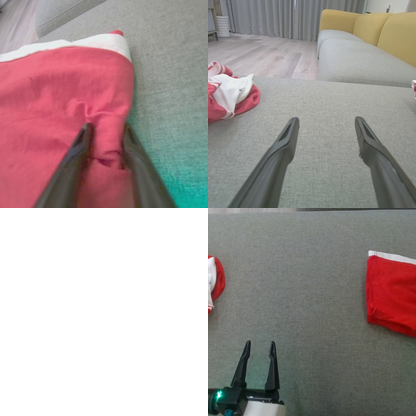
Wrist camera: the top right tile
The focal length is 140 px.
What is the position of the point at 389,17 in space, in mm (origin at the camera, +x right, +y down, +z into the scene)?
(765, -853, 1329)

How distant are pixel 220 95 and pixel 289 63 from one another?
165.9 cm

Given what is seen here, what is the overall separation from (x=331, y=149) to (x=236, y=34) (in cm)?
384.4

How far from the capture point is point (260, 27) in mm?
3415

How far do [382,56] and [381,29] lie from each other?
82.8cm

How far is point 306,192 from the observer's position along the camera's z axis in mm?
145

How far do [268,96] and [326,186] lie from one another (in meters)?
0.214

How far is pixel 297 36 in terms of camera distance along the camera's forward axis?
11.375ft

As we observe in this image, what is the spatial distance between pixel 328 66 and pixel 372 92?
0.379 meters

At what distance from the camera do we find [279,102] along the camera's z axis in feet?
0.929

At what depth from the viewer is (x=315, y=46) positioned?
2949 mm

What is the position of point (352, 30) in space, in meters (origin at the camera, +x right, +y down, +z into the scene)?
(0.721, -1.324, 2.514)

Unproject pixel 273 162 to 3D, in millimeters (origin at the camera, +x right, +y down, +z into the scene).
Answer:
(-18, 28, 69)

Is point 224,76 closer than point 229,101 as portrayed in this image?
No

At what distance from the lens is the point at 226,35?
285.1cm

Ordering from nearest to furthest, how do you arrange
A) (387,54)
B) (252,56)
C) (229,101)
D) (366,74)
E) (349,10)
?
(229,101) < (366,74) < (387,54) < (252,56) < (349,10)

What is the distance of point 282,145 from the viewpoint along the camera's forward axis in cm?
7.6

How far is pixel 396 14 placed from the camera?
1.259 m

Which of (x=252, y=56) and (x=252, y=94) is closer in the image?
(x=252, y=94)

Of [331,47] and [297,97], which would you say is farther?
[331,47]

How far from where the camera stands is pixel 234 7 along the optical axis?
3.232 meters

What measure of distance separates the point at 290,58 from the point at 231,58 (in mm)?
705

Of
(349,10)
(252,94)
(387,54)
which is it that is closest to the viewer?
(252,94)
